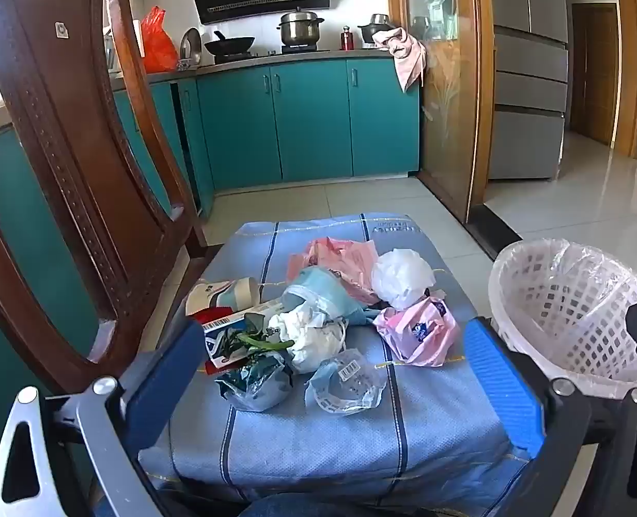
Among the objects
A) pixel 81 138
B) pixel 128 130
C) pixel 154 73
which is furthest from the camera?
pixel 154 73

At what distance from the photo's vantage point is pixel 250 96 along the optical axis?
5.079 feet

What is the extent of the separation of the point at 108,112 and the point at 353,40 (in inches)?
77.93

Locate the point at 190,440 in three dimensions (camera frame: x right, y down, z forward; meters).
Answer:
(-0.128, 0.184, 0.262)

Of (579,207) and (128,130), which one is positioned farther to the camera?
(579,207)

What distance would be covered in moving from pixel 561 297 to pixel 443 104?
1319 millimetres

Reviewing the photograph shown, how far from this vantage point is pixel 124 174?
1.136 ft

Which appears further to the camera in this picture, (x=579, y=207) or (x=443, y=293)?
(x=579, y=207)

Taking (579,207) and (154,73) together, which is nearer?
(154,73)

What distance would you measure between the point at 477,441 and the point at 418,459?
61 mm

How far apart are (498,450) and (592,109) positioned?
498.0 cm

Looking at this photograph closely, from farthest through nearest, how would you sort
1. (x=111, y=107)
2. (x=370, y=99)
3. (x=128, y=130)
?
(x=370, y=99) → (x=128, y=130) → (x=111, y=107)

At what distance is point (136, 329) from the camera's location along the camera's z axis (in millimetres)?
300

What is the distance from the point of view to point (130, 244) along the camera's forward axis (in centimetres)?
33.7

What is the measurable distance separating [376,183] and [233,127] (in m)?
0.91

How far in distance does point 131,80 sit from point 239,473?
54.0 cm

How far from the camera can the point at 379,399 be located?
28.0 centimetres

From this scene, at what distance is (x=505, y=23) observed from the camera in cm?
118.7

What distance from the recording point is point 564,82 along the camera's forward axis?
1.35 metres

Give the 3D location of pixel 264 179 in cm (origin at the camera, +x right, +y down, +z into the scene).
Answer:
(-32.4, -46.7, 184.1)

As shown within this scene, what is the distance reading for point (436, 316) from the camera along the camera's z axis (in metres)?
0.30

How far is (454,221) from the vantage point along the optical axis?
1.42 metres

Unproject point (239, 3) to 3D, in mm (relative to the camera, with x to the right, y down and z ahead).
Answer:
(-545, -1648, 1540)
